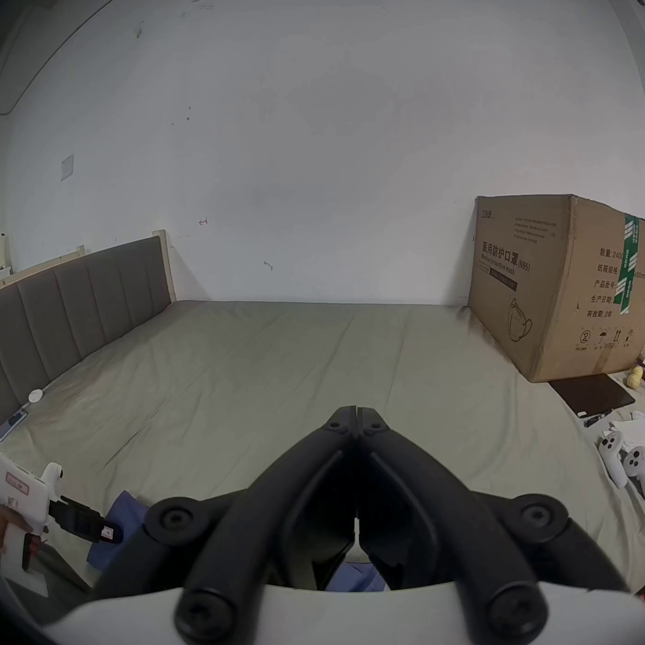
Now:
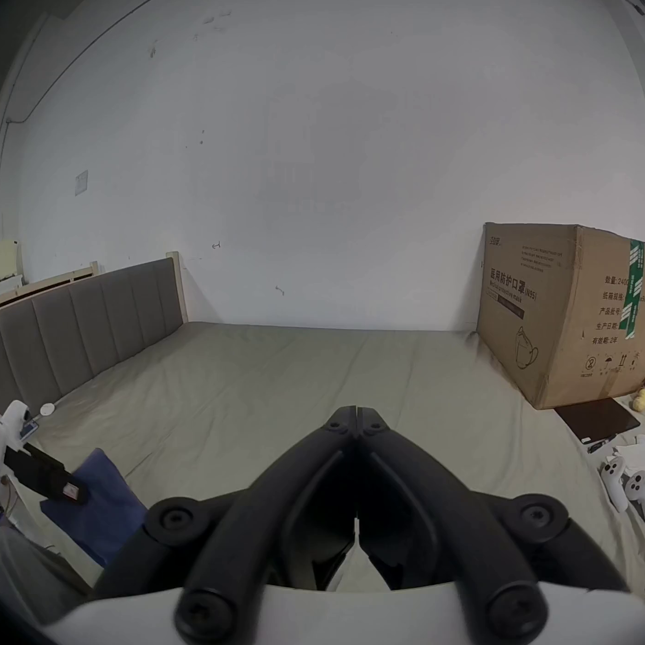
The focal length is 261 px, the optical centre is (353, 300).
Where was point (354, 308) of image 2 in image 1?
[344, 283]
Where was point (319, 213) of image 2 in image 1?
[307, 186]
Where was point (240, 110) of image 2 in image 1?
[227, 85]
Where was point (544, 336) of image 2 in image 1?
[537, 307]
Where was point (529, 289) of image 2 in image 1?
[522, 261]
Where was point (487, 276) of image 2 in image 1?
[479, 250]
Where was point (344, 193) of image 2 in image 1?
[333, 165]
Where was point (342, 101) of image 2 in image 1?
[331, 74]
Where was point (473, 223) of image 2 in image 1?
[464, 197]
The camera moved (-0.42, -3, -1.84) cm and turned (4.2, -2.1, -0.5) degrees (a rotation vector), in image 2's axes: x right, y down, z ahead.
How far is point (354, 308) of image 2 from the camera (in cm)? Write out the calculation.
Same point in image 1: (344, 283)
Lens distortion: small
With the camera's turn undone = (344, 283) rotated by (-4.2, 2.1, 0.5) degrees = (354, 302)
Shift in y = 302 - 308 = -6 px, too small to triangulate
Estimated depth ≈ 118.7 cm
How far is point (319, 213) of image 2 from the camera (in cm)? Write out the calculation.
Same point in image 1: (307, 186)
Lens distortion: too large to triangulate
Estimated depth ≈ 108.9 cm
